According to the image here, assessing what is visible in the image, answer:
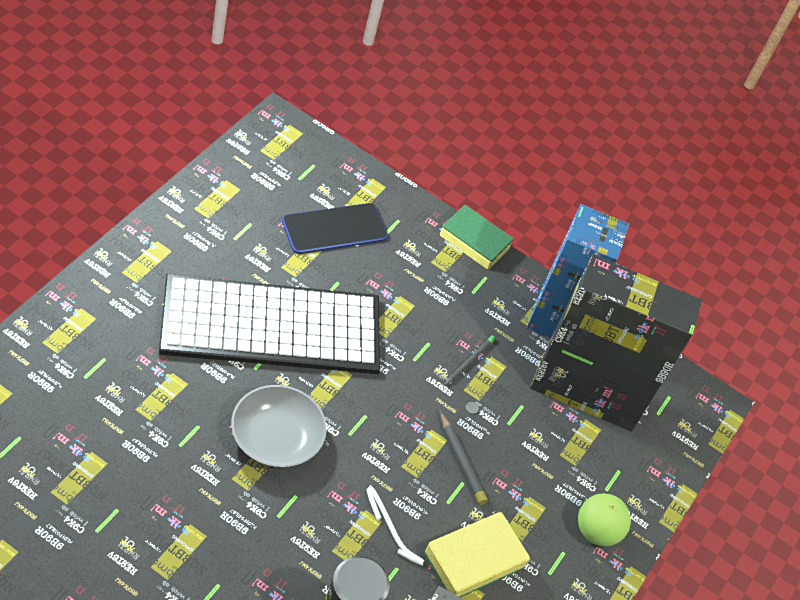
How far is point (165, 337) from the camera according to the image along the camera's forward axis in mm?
1874

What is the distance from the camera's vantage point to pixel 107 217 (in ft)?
9.844

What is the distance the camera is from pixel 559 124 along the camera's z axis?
11.327ft

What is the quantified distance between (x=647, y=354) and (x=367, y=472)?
398mm

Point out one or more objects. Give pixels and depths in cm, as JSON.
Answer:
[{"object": "keyboard", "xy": [270, 324], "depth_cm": 191.7}, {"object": "bowl", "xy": [278, 425], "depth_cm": 183.8}]

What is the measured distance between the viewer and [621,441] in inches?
76.26

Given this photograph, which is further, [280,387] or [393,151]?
[393,151]

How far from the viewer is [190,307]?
75.10 inches

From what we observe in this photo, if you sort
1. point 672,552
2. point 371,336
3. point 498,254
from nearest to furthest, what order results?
point 371,336 → point 498,254 → point 672,552

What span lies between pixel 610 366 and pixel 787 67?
7.114 feet

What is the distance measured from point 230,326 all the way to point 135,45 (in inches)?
63.48

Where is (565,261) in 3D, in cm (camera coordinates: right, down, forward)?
(22.5, -5.2, 189.2)

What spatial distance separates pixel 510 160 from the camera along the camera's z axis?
3.344 meters

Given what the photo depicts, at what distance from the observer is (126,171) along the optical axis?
10.130 feet

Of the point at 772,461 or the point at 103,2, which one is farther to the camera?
the point at 103,2

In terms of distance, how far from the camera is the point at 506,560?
1.756m

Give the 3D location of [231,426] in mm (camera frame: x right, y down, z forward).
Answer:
(-217, 163, 1796)

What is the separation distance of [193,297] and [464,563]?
52.5cm
